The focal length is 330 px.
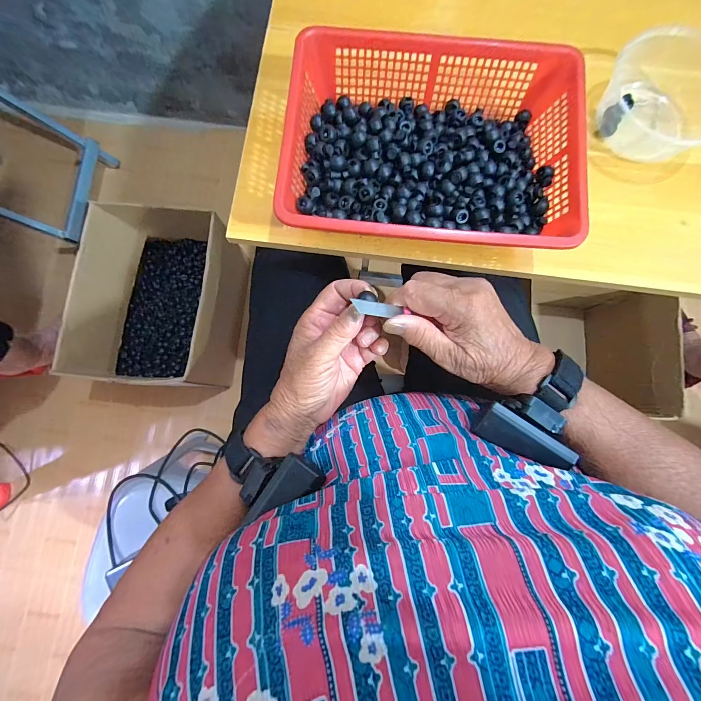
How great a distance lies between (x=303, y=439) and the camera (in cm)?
29.3

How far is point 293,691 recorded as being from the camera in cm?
12.9

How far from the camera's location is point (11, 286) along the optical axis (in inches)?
38.12

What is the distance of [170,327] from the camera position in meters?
0.77

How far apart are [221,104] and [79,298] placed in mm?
661

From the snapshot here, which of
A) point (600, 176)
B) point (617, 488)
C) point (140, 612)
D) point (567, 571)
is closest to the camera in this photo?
point (567, 571)

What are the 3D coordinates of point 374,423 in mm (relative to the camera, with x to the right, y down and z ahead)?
(21, 63, 282)

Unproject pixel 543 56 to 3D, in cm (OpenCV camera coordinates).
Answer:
(20.4, -31.1, 34.4)

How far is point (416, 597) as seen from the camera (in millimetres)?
144

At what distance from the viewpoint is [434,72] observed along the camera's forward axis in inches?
14.40

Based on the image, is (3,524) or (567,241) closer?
(567,241)

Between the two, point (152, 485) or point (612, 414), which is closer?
point (612, 414)

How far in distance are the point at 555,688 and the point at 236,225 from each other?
0.44 m

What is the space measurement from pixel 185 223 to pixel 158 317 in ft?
0.78

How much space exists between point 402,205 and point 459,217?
6.3cm

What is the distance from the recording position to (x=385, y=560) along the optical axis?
157 millimetres

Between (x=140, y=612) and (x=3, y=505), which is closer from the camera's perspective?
(x=140, y=612)

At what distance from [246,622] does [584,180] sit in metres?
0.43

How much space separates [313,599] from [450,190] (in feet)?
1.18

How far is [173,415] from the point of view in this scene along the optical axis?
86.0cm

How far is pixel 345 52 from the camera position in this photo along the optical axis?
1.173 feet

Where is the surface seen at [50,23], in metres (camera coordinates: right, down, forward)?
(-0.699, -0.762, 0.759)

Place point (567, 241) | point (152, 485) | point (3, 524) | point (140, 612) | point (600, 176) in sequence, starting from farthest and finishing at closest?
point (3, 524) > point (152, 485) > point (600, 176) > point (567, 241) > point (140, 612)
